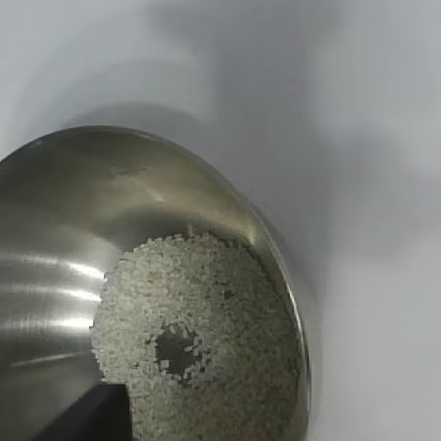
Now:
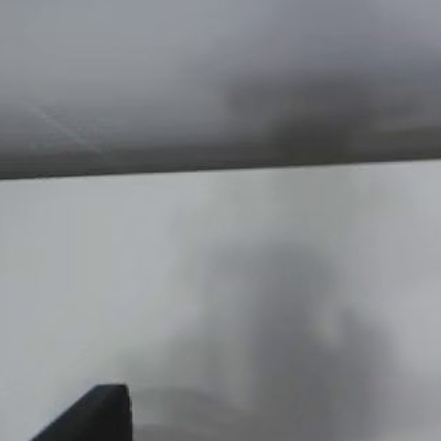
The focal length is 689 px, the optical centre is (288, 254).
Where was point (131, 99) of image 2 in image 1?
out of view
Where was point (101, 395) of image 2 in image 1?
on the gripper
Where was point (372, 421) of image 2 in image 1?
[377, 93]
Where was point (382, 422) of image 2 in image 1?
[388, 94]
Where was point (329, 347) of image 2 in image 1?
[334, 10]
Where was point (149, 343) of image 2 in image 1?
[127, 4]
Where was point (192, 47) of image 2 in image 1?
out of view
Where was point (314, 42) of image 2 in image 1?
out of view
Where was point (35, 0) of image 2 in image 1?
out of view
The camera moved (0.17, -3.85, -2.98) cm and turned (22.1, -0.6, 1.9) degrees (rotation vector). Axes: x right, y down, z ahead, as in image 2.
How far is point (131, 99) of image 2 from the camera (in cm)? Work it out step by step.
Match in image 1: out of view, so can't triangulate
Estimated depth ≈ 57.0 cm
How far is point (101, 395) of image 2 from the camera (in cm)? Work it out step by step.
Match in image 1: it moves with the camera, so can't triangulate
Estimated depth ≈ 11.1 cm
